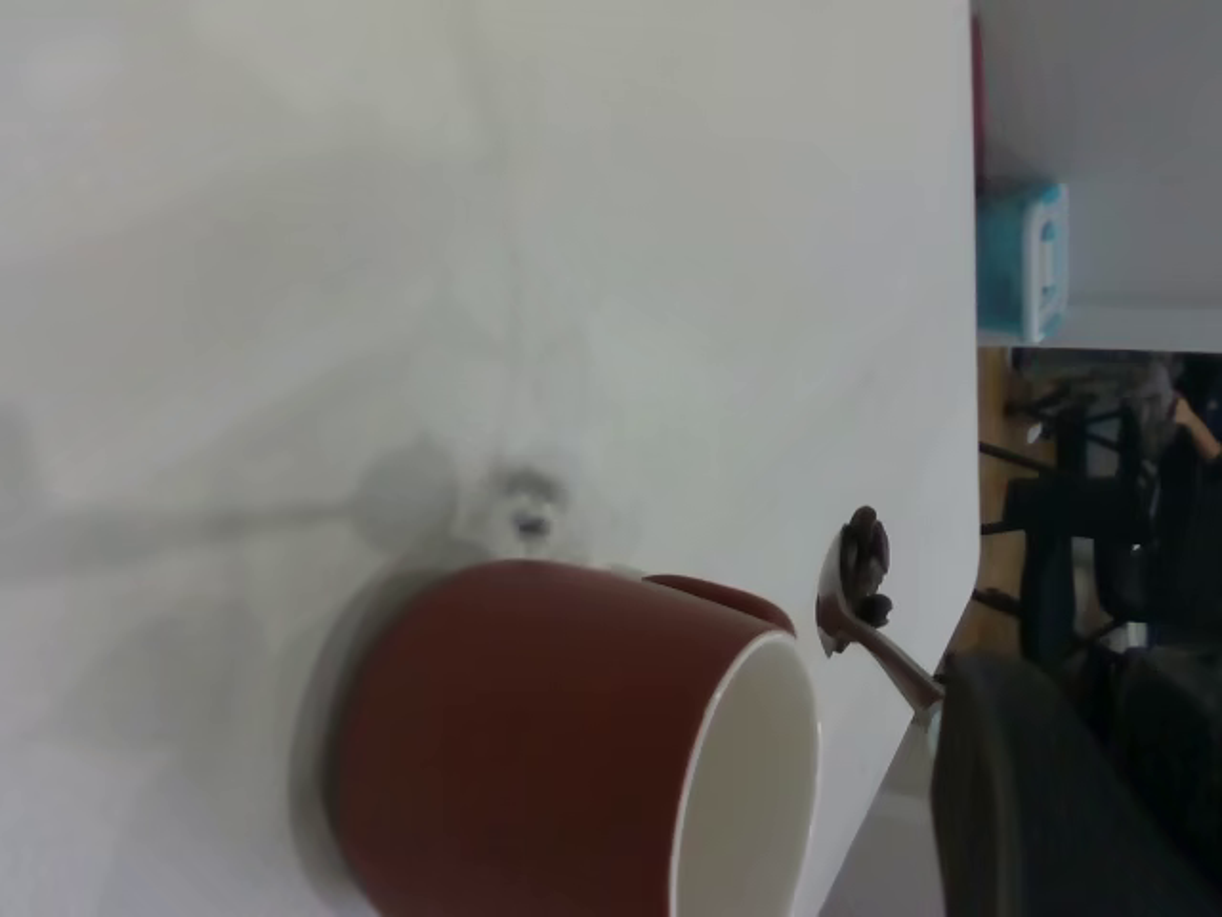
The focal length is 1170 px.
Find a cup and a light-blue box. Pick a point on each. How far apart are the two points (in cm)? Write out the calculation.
Cup: at (556, 747), depth: about 22.6 cm
Light-blue box: at (1022, 258), depth: about 138.7 cm
Difference in the image plane: about 57.0 cm
Depth difference = 138.7 - 22.6 = 116.1 cm
Total distance = sqrt(difference in the image plane^2 + depth difference^2) = sqrt(57.0^2 + 116.1^2) = 129.3 cm
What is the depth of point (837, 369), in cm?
51.8
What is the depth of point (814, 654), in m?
0.527
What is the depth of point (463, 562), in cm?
29.4
